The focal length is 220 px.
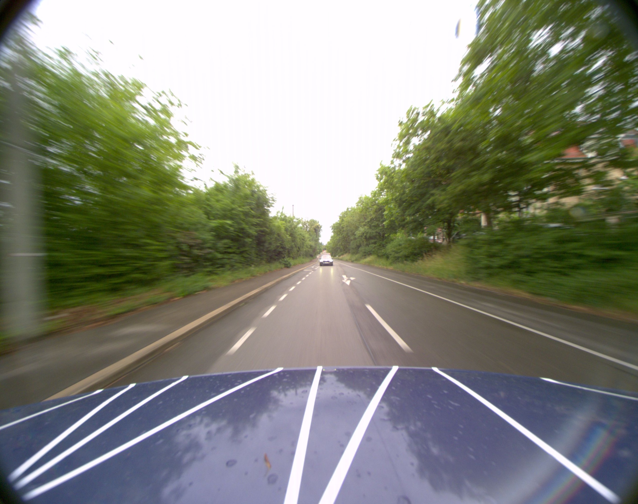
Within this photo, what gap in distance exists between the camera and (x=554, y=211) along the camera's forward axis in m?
8.35

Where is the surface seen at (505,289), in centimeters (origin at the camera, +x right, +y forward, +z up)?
(725, 876, -136)

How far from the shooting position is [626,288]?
5.53 meters

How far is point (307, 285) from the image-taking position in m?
11.5

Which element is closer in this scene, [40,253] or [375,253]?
[40,253]

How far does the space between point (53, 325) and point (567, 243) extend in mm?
13487

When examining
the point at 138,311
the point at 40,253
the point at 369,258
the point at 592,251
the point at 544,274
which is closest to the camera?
the point at 40,253

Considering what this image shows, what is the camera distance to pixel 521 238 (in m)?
8.53

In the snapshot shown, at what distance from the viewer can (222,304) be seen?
697 centimetres

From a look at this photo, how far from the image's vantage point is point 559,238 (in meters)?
7.23

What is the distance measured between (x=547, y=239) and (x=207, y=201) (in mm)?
15326

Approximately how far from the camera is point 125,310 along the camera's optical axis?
5378mm

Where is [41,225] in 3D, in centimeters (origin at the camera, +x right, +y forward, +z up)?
(-504, 405, 52)

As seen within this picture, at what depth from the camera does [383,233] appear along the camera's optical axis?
1215 inches

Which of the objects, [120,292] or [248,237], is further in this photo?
[248,237]

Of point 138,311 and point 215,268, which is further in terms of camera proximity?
point 215,268

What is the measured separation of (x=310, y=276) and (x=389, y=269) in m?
10.6

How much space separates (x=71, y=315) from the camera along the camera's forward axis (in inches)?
177

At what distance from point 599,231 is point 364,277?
10.2 metres

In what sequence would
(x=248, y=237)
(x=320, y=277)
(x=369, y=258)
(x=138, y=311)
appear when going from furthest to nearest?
(x=369, y=258), (x=320, y=277), (x=248, y=237), (x=138, y=311)

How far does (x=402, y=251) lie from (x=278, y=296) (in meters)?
17.5

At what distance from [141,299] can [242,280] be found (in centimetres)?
581

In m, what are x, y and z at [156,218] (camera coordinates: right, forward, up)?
(-5.79, 7.94, 1.28)
